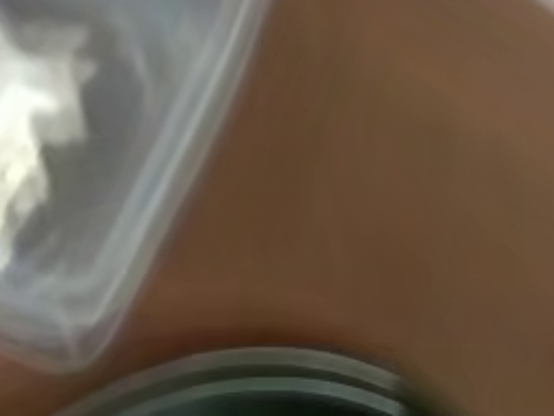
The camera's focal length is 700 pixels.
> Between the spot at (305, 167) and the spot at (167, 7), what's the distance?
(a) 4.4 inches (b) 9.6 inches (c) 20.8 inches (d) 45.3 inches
a
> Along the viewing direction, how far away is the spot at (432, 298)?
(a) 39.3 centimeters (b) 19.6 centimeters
a
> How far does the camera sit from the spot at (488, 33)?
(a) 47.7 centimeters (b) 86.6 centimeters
a
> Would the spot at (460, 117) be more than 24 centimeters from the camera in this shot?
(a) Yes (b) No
a
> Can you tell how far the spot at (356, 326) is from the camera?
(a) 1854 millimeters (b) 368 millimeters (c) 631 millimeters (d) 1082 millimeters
b
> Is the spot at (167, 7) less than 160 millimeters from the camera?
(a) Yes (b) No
b
